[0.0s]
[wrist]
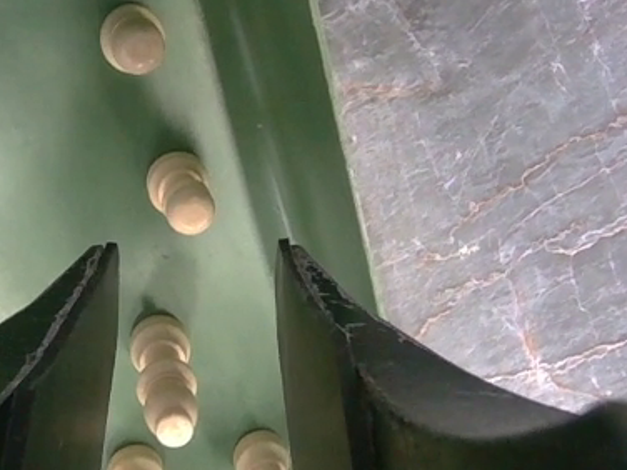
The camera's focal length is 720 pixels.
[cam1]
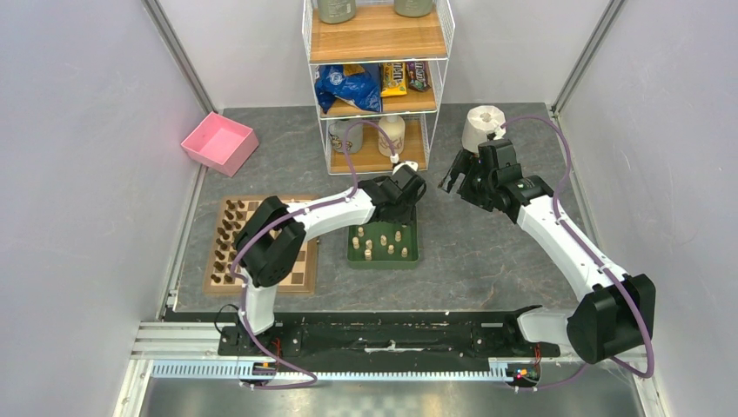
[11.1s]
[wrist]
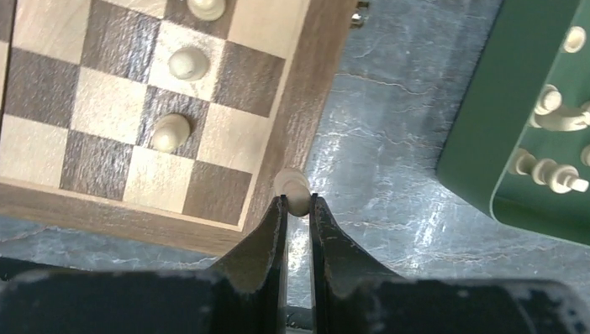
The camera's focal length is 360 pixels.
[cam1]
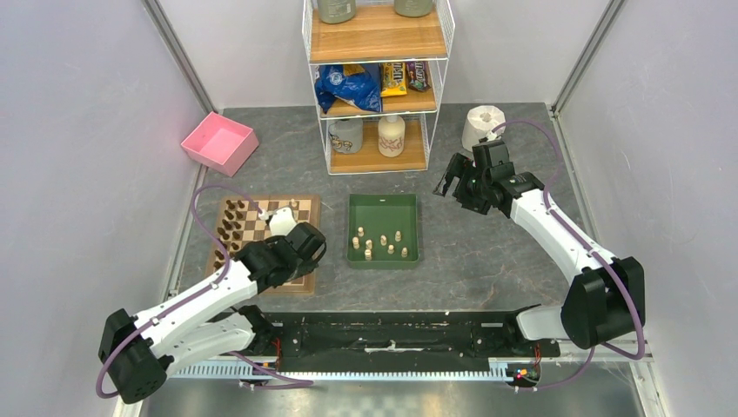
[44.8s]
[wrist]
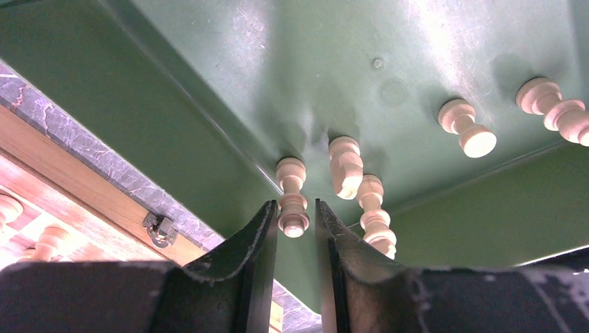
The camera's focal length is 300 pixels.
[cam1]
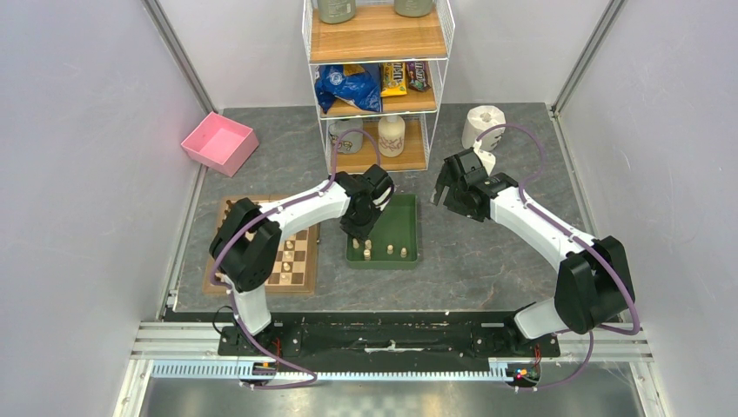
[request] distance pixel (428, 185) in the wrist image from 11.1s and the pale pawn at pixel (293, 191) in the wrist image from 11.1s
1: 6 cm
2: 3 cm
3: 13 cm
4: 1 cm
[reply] 3: 13 cm
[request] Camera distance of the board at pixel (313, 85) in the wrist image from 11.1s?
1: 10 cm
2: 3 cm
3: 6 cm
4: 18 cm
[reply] 4: 18 cm
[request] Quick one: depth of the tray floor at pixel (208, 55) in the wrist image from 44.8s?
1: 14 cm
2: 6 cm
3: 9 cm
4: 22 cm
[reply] 1: 14 cm
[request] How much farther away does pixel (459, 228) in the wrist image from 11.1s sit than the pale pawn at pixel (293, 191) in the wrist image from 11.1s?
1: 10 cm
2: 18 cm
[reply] 1: 10 cm
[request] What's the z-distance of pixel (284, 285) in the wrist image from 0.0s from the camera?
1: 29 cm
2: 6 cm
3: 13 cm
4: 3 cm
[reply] 3: 13 cm
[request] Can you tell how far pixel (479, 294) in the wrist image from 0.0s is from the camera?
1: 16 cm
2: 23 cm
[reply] 2: 23 cm
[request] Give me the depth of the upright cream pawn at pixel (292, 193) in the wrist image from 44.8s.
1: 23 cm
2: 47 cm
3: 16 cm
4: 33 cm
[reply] 3: 16 cm
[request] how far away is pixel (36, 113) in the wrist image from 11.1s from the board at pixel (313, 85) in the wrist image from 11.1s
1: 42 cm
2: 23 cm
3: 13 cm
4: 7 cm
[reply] 3: 13 cm
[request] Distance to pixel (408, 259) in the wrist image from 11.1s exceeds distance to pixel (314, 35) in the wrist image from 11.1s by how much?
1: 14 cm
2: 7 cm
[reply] 2: 7 cm
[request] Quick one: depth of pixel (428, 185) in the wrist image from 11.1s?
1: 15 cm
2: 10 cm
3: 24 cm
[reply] 3: 24 cm
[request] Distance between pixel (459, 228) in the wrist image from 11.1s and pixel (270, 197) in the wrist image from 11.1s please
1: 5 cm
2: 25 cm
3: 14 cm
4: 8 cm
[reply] 3: 14 cm
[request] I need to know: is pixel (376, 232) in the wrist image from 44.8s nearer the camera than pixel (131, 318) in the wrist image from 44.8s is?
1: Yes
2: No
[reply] 2: No
